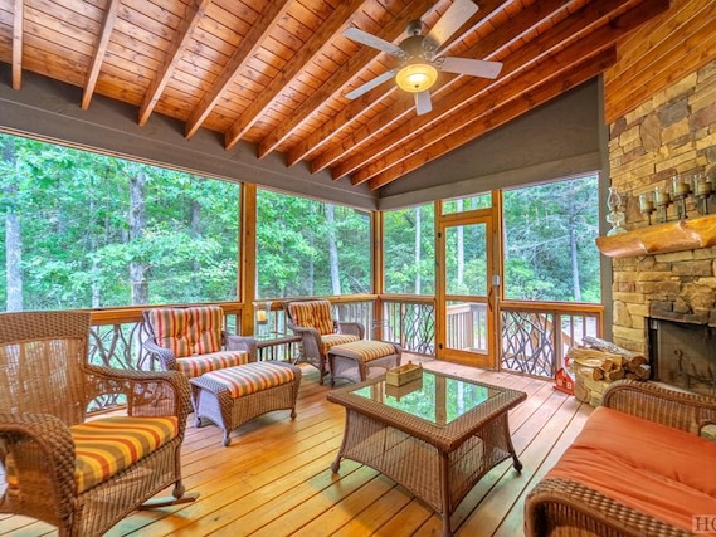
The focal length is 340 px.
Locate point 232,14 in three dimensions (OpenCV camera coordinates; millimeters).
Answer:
(-955, -1945, 2661)

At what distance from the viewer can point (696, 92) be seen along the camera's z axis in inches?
102

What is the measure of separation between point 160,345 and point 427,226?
3.92 metres

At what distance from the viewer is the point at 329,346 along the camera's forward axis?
3.91 m

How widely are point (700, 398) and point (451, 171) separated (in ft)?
13.1

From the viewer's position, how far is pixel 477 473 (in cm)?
187

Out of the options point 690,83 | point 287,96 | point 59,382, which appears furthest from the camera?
point 287,96

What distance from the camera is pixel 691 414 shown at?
5.42 ft

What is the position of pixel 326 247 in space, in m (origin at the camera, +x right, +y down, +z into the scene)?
(-0.50, -0.35, 5.63)

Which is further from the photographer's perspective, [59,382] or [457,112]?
[457,112]

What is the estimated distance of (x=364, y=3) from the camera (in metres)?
2.40

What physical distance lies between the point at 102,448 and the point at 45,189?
2975mm

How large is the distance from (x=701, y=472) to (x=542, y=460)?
1.10m

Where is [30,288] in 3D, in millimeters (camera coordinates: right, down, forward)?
(-3030, 187, 3317)

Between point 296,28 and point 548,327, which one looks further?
point 548,327

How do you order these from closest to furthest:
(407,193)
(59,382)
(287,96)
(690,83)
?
(59,382) < (690,83) < (287,96) < (407,193)

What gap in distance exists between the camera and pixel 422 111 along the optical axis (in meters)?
3.00

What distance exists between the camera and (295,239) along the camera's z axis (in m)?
5.24

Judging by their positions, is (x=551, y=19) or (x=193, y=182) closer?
(x=551, y=19)

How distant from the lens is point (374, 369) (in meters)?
3.80

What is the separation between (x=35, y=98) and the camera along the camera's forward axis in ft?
9.90

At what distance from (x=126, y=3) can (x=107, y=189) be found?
1.87 m

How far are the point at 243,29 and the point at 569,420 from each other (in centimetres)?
426
